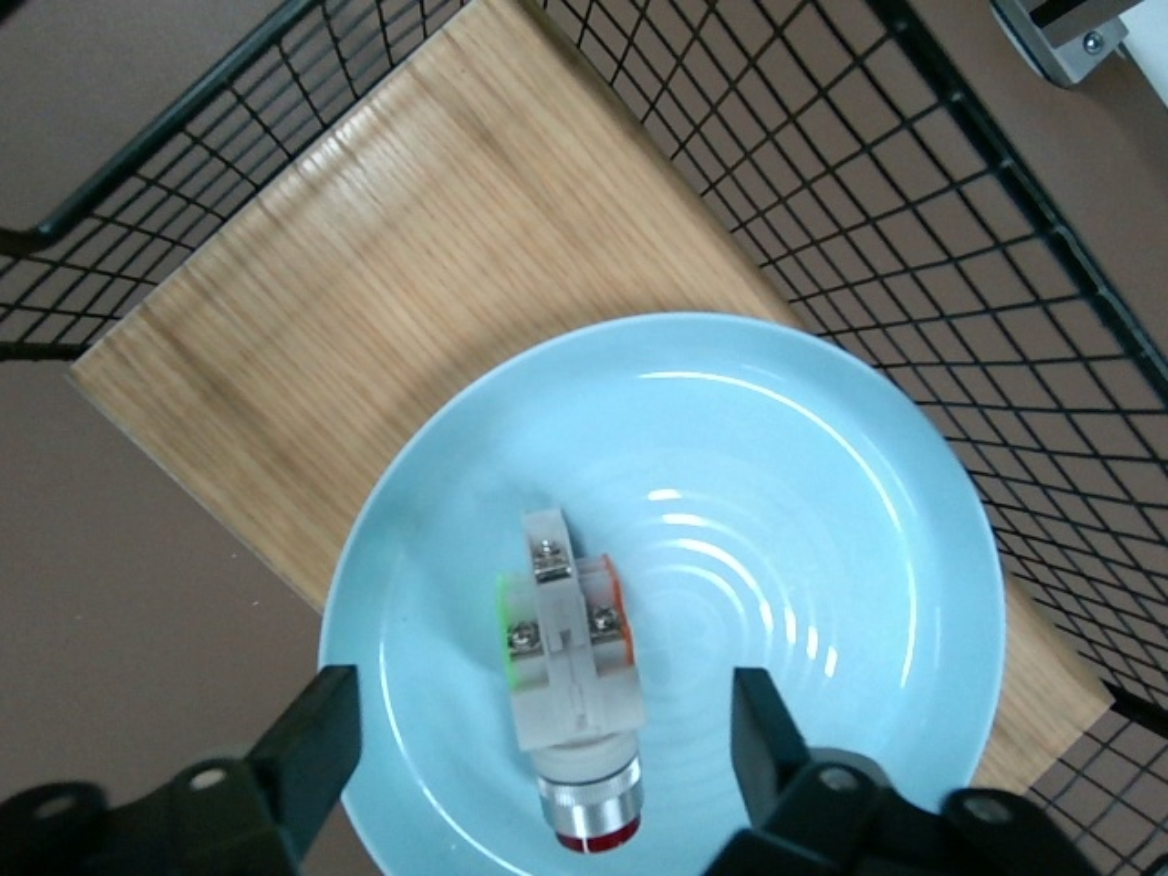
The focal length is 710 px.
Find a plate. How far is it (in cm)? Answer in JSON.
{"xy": [785, 515], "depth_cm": 20.2}
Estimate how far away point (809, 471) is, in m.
0.20
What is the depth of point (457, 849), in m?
0.20
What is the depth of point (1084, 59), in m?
0.36
